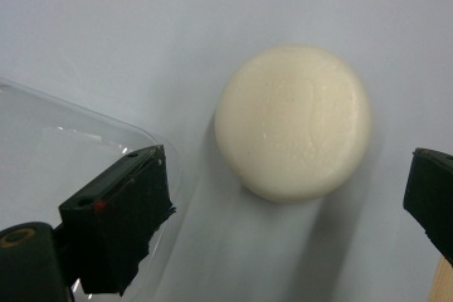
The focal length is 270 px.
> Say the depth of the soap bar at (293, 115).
106 mm, roughly.
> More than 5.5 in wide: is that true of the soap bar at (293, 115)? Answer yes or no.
no
